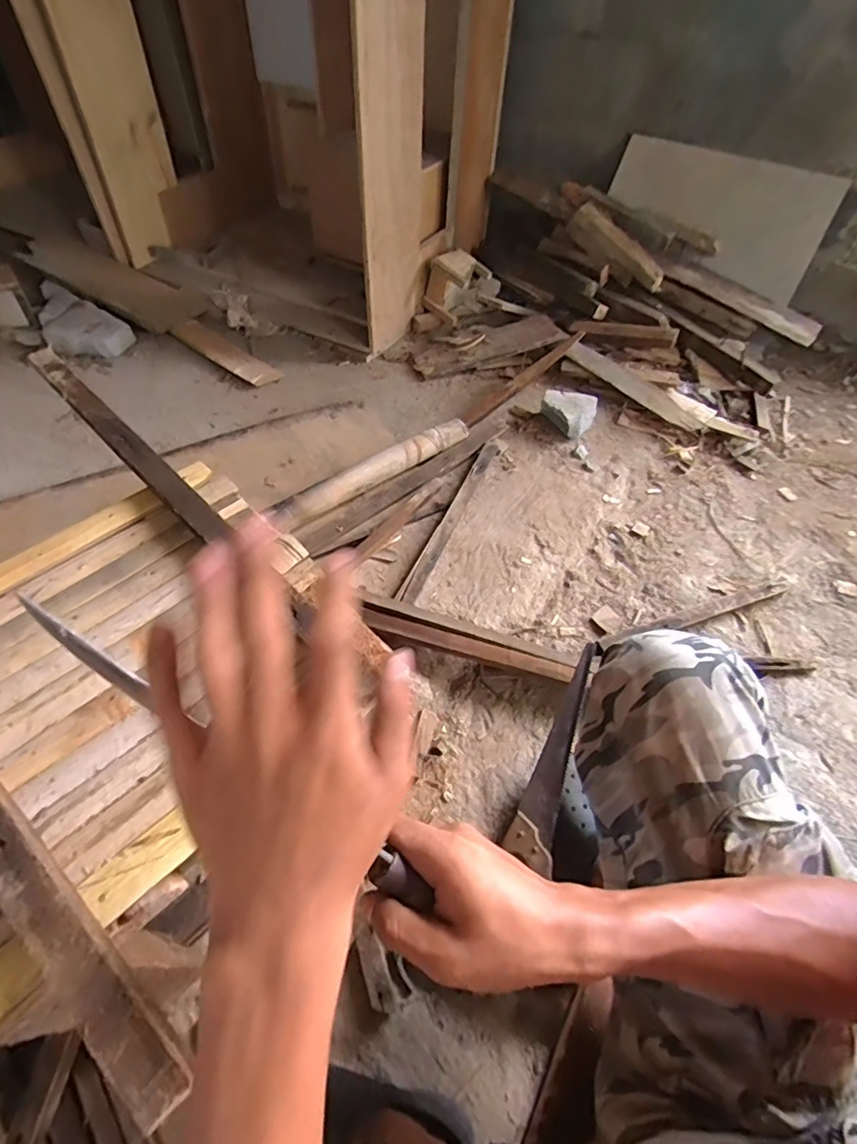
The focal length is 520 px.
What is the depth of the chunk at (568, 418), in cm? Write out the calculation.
Endpoints: (540, 410), (597, 410)
Actual span ~ 14.5 cm
Apparent span = 597 - 540 = 57 px
Depth = focal length * actual span / apparent span = 520 * 14.5 / 57 = 132.3 cm
